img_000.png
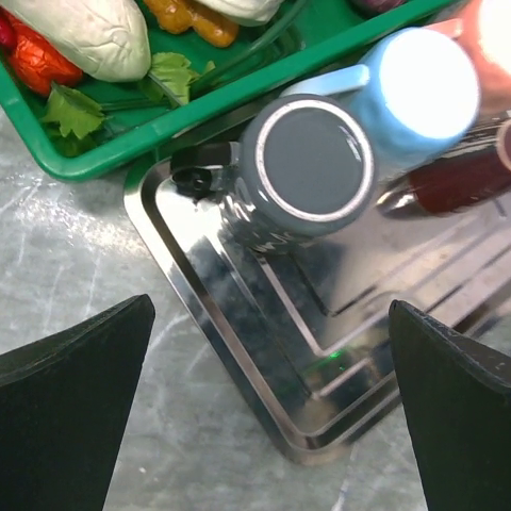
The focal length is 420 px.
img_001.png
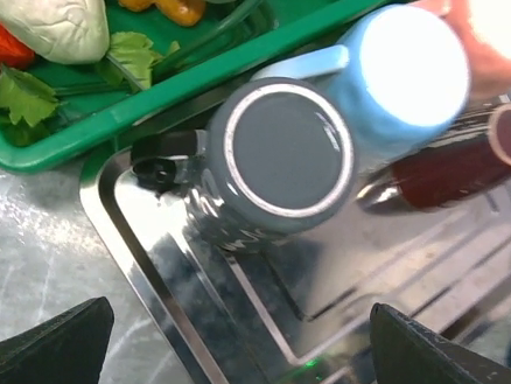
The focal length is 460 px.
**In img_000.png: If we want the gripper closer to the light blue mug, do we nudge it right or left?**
Right

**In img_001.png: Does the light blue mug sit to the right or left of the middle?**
Right

